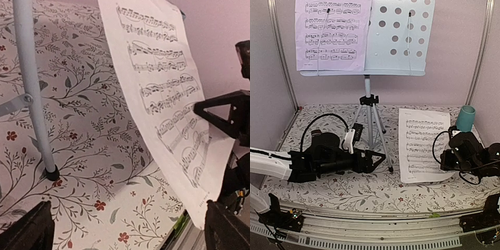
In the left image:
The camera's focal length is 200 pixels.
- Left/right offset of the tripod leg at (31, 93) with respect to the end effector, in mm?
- Left: 78 mm.
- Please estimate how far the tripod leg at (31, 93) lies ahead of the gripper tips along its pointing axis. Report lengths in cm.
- Approximately 7.7 cm.
